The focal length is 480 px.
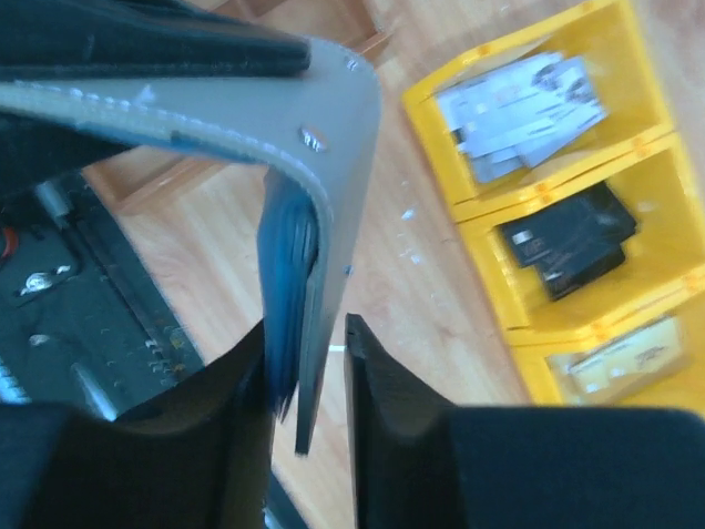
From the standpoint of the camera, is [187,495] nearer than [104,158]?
Yes

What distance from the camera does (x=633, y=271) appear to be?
442 millimetres

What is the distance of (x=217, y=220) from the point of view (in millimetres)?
415

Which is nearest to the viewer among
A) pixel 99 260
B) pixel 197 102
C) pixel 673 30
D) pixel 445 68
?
pixel 197 102

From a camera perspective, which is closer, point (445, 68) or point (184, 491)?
point (184, 491)

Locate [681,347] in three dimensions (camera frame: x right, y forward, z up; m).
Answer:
(0.322, 0.477, -0.082)

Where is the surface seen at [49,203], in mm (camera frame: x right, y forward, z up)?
(-256, 389, 51)

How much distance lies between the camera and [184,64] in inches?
3.61

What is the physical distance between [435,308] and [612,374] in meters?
0.18

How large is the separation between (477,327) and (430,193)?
135 mm

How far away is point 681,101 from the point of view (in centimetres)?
46.9

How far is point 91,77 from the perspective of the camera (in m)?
0.08

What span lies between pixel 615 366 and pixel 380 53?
367 mm

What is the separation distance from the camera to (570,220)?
445mm

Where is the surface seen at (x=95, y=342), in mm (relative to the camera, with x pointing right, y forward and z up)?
(-224, 406, -68)

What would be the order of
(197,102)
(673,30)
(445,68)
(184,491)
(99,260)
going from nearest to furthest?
(184,491), (197,102), (445,68), (99,260), (673,30)

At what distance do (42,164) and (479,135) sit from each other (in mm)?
387

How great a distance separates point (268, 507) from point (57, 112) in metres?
0.45

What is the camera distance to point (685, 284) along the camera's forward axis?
39.8cm

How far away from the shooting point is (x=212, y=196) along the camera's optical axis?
0.41 metres

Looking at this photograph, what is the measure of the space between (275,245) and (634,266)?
1.489 ft

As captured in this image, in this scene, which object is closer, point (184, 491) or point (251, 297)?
point (184, 491)

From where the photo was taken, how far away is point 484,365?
1.518ft
